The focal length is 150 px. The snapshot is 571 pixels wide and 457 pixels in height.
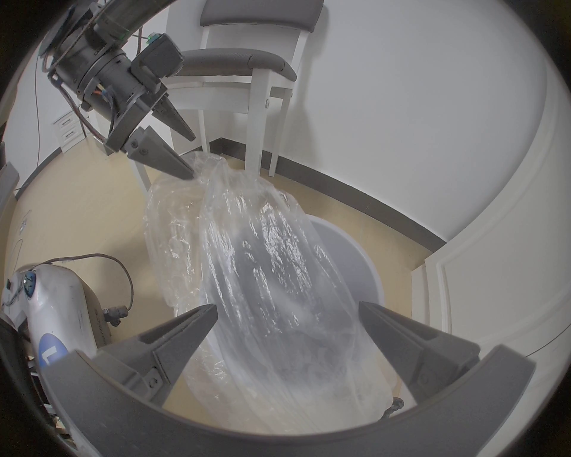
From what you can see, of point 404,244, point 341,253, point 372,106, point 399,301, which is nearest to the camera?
point 341,253

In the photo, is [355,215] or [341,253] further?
[355,215]

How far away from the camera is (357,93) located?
375 millimetres

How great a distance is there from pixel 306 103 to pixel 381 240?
2.029 ft

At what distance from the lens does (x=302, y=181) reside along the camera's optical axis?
703 mm

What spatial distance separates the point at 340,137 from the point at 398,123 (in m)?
0.214

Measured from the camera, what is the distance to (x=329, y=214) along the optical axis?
0.619m

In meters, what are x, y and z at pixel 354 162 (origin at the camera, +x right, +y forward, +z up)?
(0.272, 0.548, 0.263)

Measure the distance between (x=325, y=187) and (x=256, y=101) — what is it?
21.25 inches

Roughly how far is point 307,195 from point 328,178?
0.116 metres

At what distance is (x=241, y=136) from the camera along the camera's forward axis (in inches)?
26.06

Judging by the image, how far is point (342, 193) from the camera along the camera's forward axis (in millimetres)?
661

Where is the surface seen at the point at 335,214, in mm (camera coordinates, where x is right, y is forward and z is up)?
(209, 627, 58)

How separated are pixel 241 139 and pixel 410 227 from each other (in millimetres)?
920

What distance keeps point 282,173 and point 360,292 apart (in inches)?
25.00

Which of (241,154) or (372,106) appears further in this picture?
(241,154)

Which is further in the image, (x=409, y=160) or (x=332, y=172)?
(x=332, y=172)

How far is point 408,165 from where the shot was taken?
45.3cm

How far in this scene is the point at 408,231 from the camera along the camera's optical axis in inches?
24.30

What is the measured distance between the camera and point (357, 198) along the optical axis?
0.641 m

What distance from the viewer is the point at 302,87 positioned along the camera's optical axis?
16.89 inches

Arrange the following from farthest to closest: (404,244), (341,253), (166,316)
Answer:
1. (404,244)
2. (166,316)
3. (341,253)

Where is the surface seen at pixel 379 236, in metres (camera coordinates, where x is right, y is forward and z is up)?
(0.410, 0.604, -0.031)
